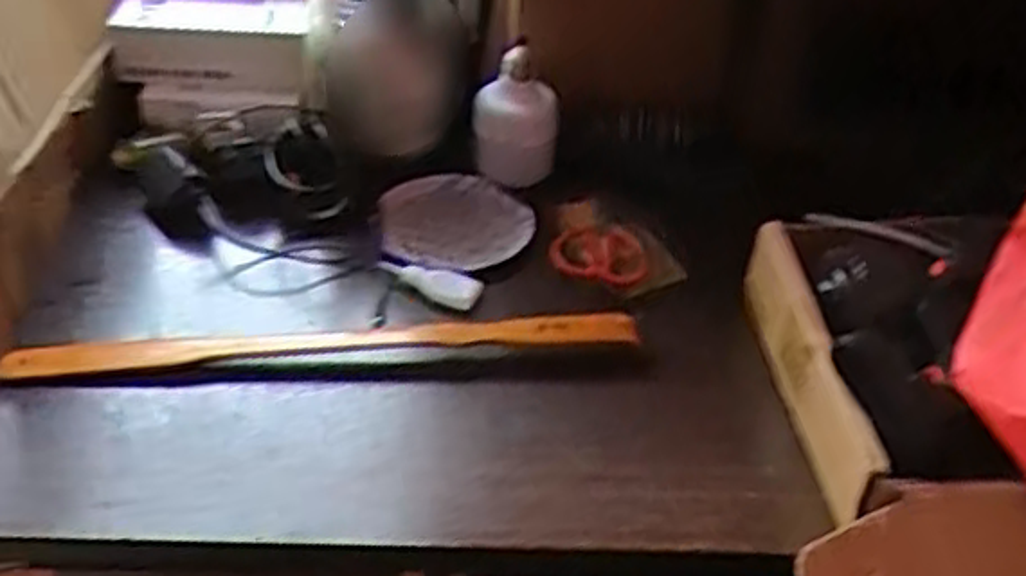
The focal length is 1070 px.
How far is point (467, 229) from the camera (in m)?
0.94
